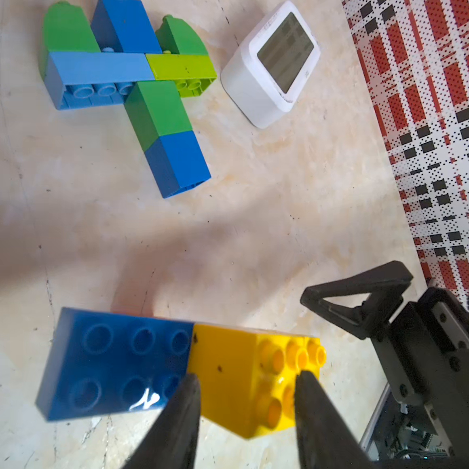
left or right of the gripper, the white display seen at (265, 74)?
right

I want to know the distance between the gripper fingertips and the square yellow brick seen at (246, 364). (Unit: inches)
0.3 inches

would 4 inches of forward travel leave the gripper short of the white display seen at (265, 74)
yes

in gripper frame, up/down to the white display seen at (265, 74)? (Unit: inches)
up 3.8 inches

